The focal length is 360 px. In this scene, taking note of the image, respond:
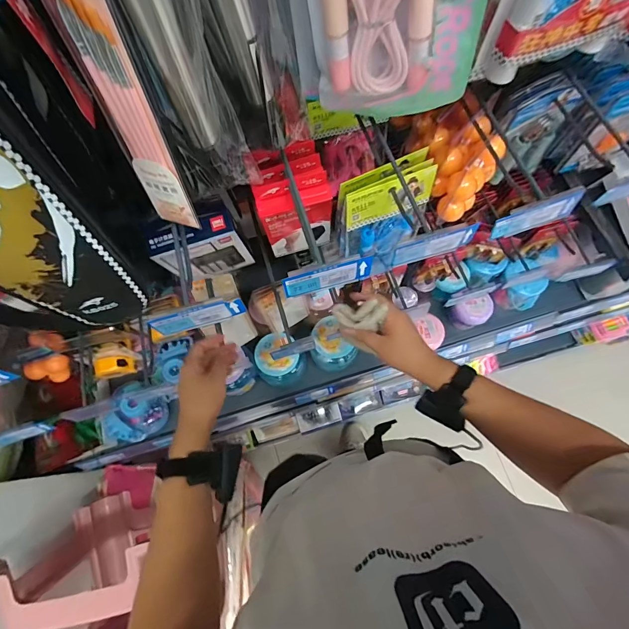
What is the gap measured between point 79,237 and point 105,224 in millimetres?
84

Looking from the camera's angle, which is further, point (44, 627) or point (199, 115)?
point (44, 627)

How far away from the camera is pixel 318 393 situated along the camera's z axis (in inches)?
34.69

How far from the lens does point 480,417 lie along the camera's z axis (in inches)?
18.34

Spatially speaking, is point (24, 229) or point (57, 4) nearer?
point (57, 4)

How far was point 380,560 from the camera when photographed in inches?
10.39

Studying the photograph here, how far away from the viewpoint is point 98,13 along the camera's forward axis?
22.0 cm

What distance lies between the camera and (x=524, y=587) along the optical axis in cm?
20.5

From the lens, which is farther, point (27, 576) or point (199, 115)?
point (27, 576)

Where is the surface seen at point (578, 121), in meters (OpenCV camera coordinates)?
(0.403, -0.294, 0.555)

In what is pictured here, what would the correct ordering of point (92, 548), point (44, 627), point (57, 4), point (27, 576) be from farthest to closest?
point (92, 548), point (27, 576), point (44, 627), point (57, 4)

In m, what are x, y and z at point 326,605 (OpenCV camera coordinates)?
(0.008, 0.189, 0.237)

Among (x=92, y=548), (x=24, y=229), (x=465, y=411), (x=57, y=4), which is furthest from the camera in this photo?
(x=92, y=548)

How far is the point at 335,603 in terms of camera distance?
0.770 feet

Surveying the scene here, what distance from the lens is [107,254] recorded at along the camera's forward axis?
376 millimetres

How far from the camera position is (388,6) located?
12.23 inches

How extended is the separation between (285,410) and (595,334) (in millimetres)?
1118

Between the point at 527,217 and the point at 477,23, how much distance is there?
0.656 ft

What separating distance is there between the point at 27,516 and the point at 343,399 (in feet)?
2.894

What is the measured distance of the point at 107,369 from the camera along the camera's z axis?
738mm

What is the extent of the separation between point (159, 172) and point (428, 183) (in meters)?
0.341

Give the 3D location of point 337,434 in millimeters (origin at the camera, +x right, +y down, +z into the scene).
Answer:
(87, 460, 1401)

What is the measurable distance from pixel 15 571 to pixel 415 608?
2.429 feet
